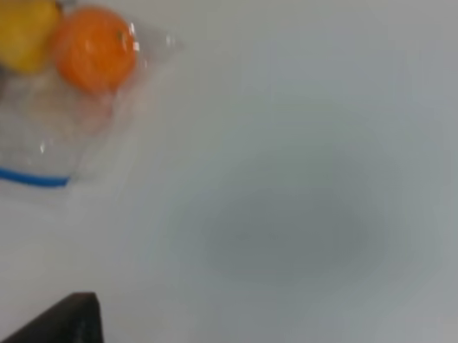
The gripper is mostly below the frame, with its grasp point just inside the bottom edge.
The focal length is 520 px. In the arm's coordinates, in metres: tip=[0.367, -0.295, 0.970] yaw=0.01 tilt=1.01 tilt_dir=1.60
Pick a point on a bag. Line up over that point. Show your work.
Bag: pixel (75, 57)
Spot straight below the gripper: below the picture
Offset right in the picture ≈ -0.194 m
Offset up in the picture ≈ 0.343 m
Picture right, in the arm's axes = (cos(yaw), sin(yaw)) = (cos(0.01), sin(0.01)) = (1.000, 0.010)
Picture up, in the arm's axes = (-sin(yaw), cos(yaw)) = (-0.010, 1.000)
Move = offset right × picture right + offset up × picture up = -0.194 × (1.000, 0.010) + 0.343 × (-0.010, 1.000) = (-0.197, 0.341) m
New position = tip + move = (0.367, -0.295) + (-0.197, 0.341) = (0.170, 0.046) m
Length of the move = √((-0.197)² + 0.341²) = 0.394 m
Already lined up (within 0.02 m)? 0.394 ≥ 0.02, so no
